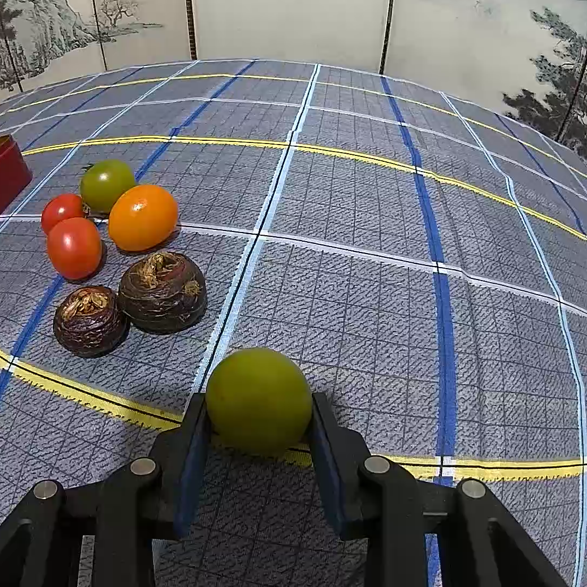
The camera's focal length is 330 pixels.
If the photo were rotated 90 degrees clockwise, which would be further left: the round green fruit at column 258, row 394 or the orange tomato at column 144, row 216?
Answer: the round green fruit
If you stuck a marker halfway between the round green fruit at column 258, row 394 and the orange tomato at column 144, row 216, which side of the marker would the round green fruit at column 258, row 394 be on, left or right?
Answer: right
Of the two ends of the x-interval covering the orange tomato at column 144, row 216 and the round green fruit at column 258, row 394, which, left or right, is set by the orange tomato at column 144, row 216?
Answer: left
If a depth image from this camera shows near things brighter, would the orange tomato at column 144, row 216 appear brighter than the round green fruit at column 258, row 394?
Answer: no
